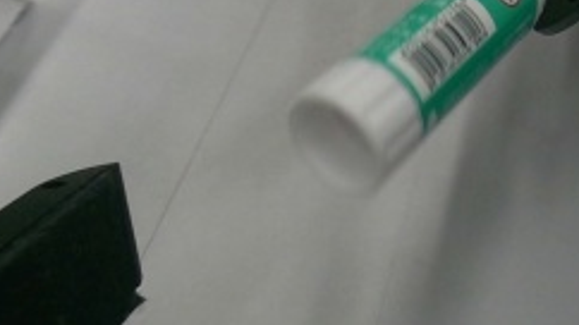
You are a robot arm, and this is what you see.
The breadth of the white cap @ column 355, row 115 is about 3 centimeters.
Seen from the camera, the white cap @ column 355, row 115 lies at a depth of 11 centimeters.
